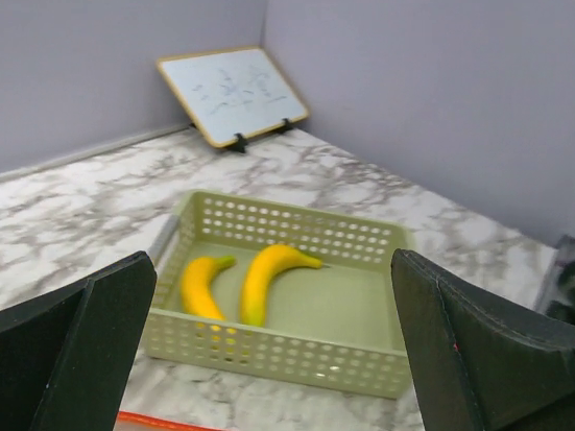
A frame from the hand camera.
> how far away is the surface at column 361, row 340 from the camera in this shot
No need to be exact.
roughly 471 millimeters
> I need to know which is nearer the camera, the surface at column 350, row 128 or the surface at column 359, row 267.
the surface at column 359, row 267
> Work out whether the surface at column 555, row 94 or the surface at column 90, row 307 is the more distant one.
the surface at column 555, row 94
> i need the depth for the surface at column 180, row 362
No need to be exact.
roughly 417 millimeters
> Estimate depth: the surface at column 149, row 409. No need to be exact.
roughly 374 millimeters
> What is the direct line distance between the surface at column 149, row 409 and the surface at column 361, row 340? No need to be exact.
roughly 234 millimeters
